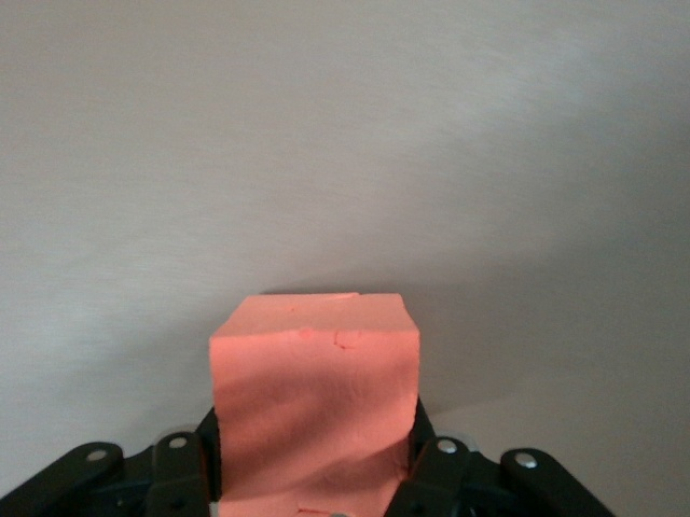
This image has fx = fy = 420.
### Can you measure the spot at pixel (502, 395) to the spot at pixel (673, 99) in inches?
5.3 inches.

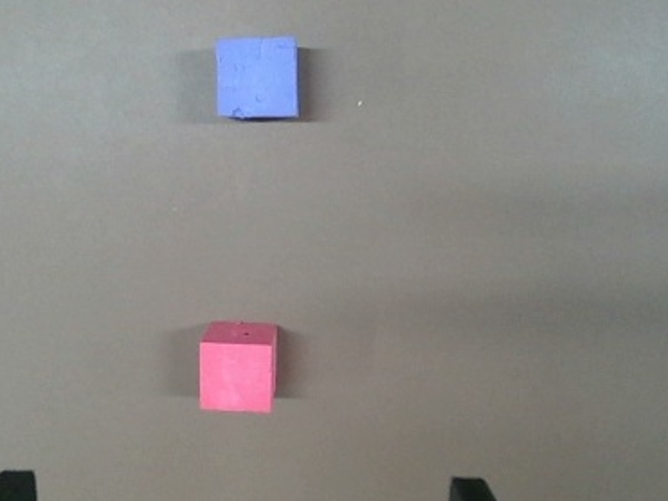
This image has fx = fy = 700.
### Can you measure the spot at pixel (63, 36) to the spot at pixel (650, 399) in inches?
24.0 inches.

